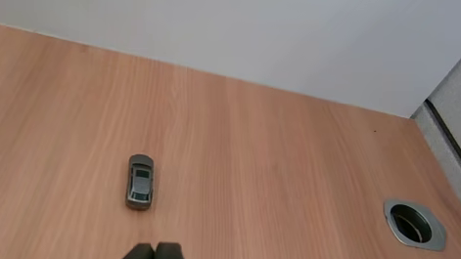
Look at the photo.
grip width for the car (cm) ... 2.4
